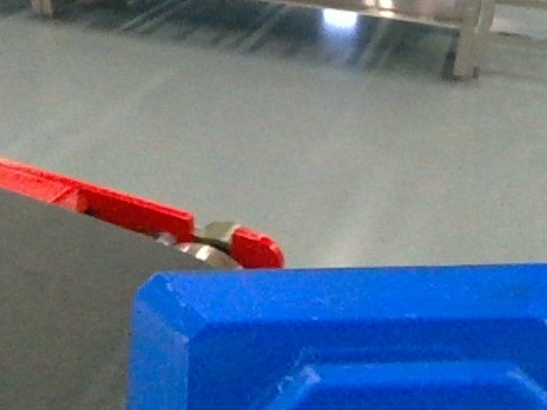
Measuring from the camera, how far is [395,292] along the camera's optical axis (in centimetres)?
6.7

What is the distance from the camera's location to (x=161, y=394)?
64 mm

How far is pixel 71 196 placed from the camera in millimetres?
520

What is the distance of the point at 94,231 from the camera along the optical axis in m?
0.47

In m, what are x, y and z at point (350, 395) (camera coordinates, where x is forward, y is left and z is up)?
(0.059, -0.007, -0.016)

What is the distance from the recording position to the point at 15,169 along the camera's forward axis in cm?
54.9

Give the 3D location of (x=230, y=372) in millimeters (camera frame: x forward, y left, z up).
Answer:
(62, 4, -15)

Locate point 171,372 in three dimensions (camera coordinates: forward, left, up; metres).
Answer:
(0.063, 0.009, -0.015)

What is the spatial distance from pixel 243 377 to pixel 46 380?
13.28 inches

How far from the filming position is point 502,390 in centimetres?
6.1

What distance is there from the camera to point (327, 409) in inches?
2.32

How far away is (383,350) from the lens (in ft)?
0.21

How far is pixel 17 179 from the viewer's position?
533 millimetres
